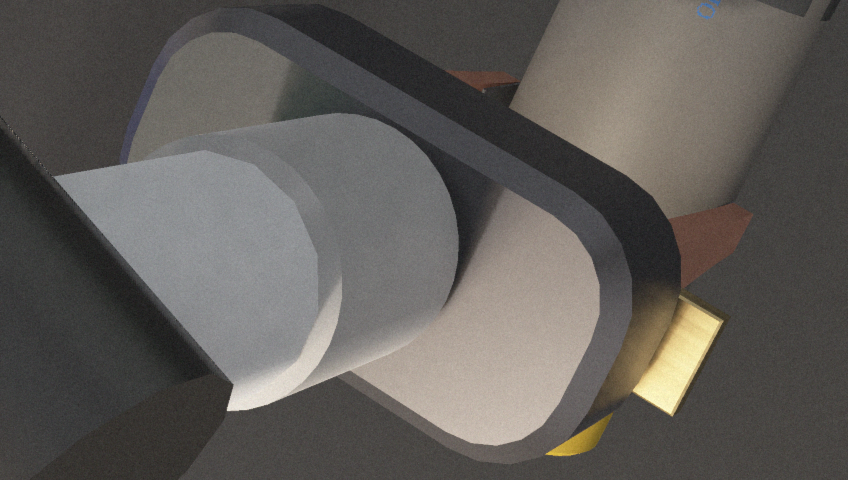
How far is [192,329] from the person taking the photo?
11.58 inches

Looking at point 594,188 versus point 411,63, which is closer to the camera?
point 594,188

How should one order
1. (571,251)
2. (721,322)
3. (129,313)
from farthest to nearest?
(721,322) → (571,251) → (129,313)

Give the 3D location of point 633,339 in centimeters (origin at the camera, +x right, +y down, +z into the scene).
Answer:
(3.8, 1.8, 37.5)

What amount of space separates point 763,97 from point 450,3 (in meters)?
0.342

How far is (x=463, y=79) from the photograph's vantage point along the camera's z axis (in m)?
0.494

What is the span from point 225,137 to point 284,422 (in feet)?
1.420

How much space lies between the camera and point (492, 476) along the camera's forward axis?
755mm

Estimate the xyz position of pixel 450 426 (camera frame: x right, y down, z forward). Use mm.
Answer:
(5, 34, 381)

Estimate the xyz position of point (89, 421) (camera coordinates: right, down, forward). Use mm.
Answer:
(-39, 21, 246)

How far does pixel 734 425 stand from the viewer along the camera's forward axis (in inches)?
30.08

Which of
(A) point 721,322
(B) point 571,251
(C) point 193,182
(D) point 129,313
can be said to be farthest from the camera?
(A) point 721,322

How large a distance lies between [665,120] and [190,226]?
8.11 inches

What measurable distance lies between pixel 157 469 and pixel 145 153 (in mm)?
132

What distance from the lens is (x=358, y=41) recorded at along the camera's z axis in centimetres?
40.0

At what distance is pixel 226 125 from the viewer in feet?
1.287

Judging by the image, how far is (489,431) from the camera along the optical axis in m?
0.378

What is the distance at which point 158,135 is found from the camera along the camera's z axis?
0.399 metres

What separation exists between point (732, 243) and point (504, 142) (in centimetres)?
13.6

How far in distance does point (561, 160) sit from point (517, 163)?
0.049 feet

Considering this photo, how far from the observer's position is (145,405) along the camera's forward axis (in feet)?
0.828

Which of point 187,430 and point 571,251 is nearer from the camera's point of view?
point 187,430
